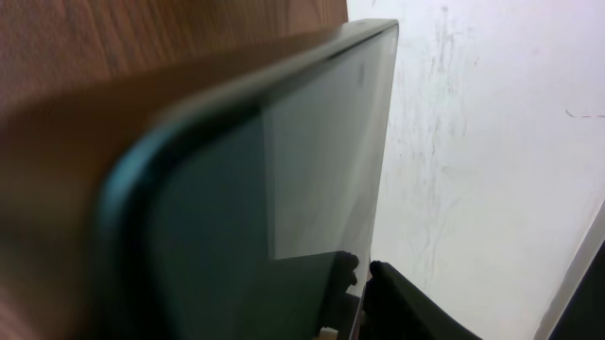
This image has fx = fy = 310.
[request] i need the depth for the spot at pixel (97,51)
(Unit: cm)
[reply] Its depth is about 23.8 cm.
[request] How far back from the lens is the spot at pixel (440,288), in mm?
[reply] 693 mm from the camera.
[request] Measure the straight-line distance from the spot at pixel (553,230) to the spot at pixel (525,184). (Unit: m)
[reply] It comes to 0.089 m.
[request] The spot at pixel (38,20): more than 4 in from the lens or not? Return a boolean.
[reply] true
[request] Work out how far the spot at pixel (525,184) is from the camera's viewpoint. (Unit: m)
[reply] Its depth is about 0.444 m.
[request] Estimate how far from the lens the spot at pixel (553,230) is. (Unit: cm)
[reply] The depth is 45.7 cm.
